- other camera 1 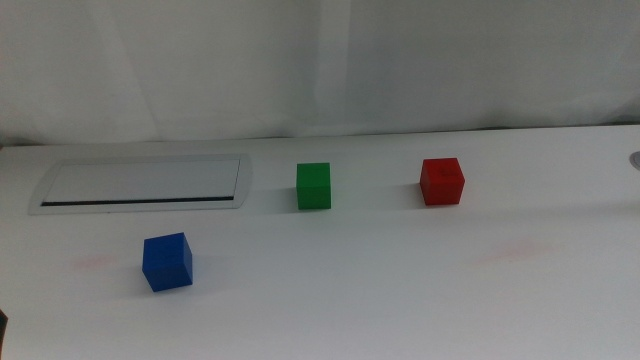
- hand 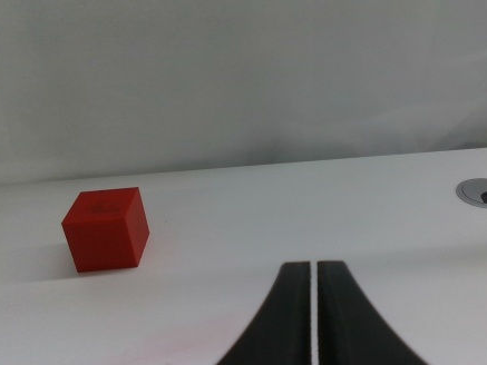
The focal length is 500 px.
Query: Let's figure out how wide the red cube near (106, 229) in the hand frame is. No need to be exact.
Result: 70 mm.
